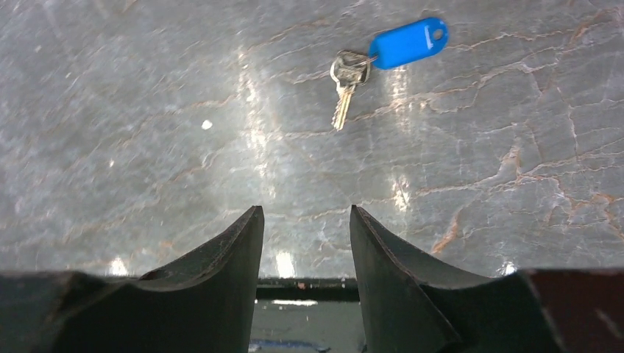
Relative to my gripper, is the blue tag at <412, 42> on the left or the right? Right.
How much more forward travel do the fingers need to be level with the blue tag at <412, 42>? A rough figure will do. 11 cm.
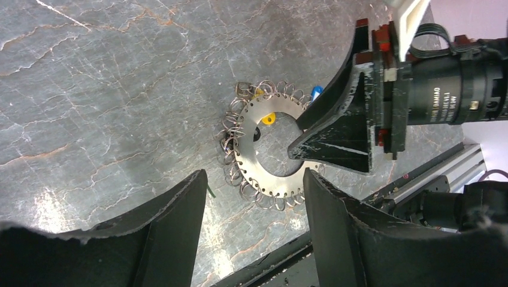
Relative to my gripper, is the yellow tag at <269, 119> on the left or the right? Right.
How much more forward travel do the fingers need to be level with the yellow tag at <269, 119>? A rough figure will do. 16 cm.
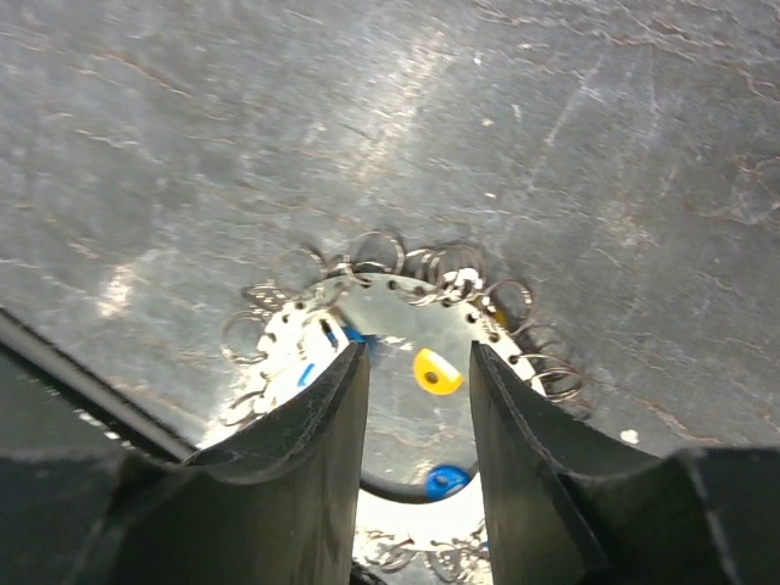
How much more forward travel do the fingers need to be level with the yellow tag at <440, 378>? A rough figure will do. 3 cm.
